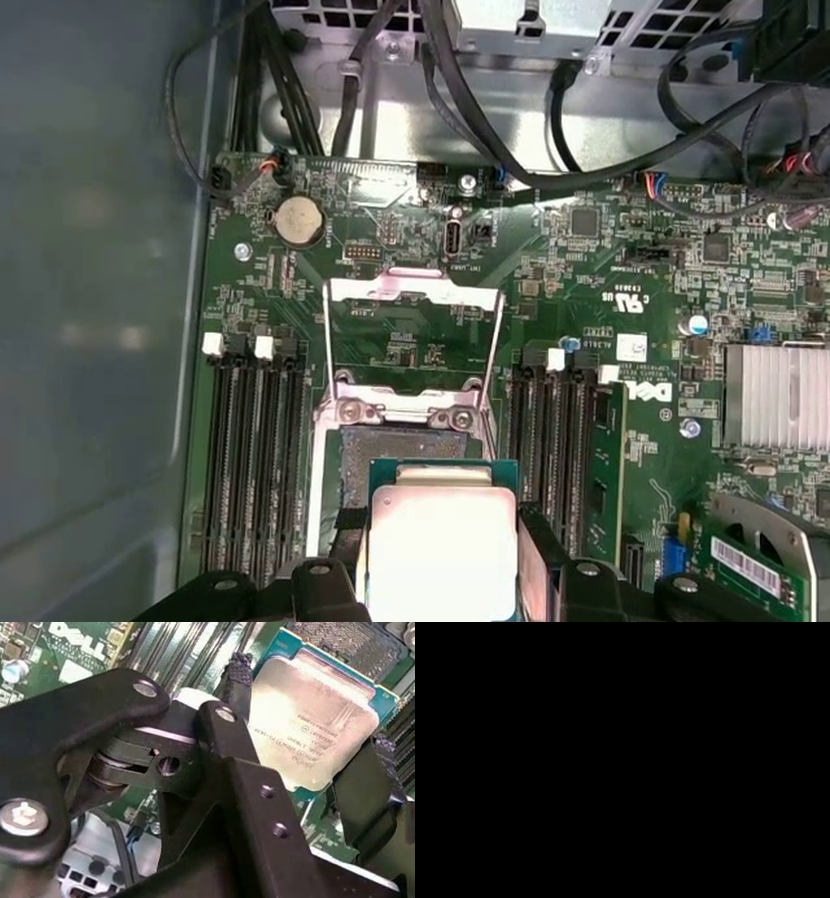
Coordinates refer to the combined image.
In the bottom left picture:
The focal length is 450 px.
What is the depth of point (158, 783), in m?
0.11
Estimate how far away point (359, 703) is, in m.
0.14
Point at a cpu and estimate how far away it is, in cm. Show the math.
Position in the image: (311, 724)
Edges: (251, 684), (357, 751)
Apparent size = √((357 − 251)² + (751 − 684)²) = 125 px
Actual size ≈ 4.1 cm
Depth = focal length × actual size ÷ apparent size = 450 × 4.1 ÷ 125 = 14.8 cm
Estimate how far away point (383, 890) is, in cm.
9.0
